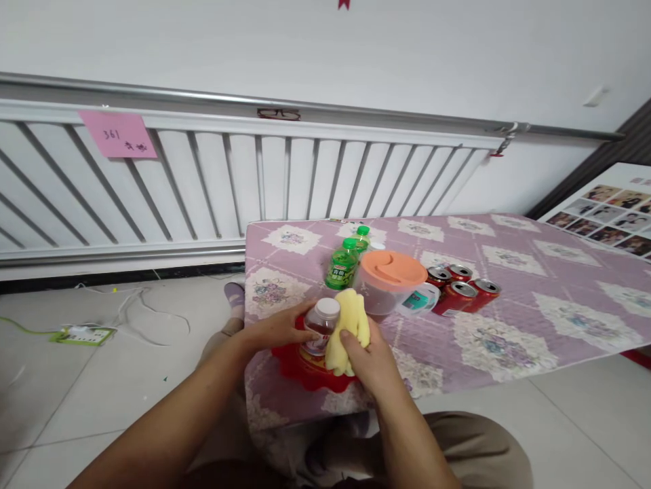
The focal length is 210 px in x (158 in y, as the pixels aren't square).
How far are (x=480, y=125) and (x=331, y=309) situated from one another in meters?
1.178

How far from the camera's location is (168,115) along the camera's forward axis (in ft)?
1.789

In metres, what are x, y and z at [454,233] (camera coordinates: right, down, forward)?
(0.574, -0.064, 1.010)

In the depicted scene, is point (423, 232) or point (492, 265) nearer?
point (492, 265)

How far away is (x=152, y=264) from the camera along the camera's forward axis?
973mm

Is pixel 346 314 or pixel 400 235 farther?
pixel 400 235

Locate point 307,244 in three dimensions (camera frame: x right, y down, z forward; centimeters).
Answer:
(-7.0, 0.2, 78.1)

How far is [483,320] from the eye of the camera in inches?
22.26

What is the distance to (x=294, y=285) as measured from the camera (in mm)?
585

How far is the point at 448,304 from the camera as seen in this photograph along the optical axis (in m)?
0.527

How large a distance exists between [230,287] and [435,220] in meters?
1.093

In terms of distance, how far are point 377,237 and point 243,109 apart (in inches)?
28.47

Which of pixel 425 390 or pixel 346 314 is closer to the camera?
pixel 346 314

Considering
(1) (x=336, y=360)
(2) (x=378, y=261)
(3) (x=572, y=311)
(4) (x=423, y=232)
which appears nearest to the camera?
(1) (x=336, y=360)

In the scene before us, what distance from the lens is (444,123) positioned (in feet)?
2.921

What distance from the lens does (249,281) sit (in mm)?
576

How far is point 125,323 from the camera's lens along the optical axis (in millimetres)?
872

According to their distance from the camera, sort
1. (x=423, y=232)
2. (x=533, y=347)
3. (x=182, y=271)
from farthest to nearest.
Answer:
(x=182, y=271), (x=423, y=232), (x=533, y=347)

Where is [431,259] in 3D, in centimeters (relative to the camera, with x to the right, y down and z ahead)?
(37.0, 7.0, 78.9)

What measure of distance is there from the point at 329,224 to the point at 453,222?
0.650 m

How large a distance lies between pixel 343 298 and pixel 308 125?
0.704 meters

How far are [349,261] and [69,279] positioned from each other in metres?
1.437

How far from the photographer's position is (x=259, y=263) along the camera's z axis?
64.9 cm
